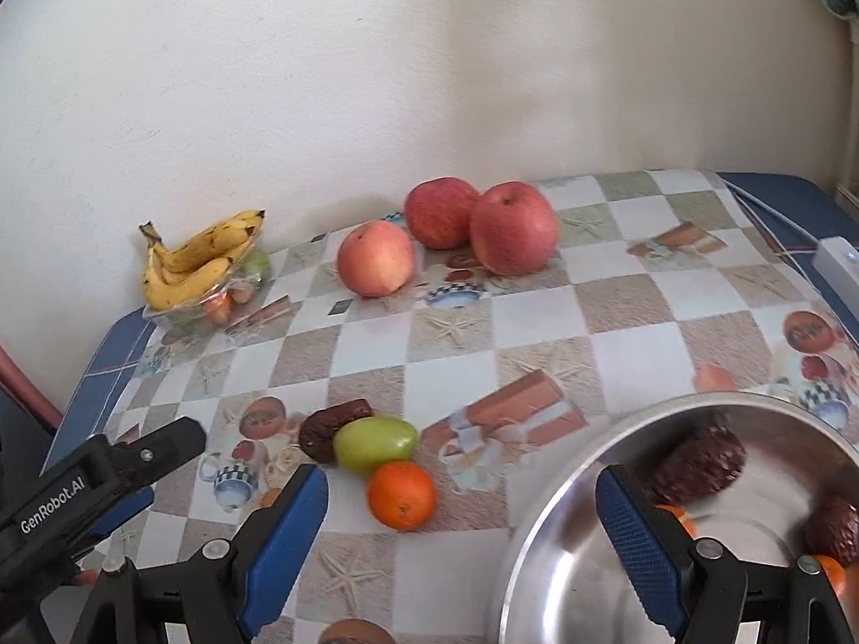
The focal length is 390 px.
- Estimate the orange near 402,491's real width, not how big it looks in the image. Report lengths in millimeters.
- Roughly 38 mm.
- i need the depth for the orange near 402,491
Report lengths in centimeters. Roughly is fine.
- I'd say 20 cm.
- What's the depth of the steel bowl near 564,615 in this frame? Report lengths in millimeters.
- 166 mm, roughly.
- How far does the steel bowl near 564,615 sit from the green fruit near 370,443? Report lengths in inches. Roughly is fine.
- approx 6 in
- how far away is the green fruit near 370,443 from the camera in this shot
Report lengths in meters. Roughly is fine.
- Depth: 0.22 m.
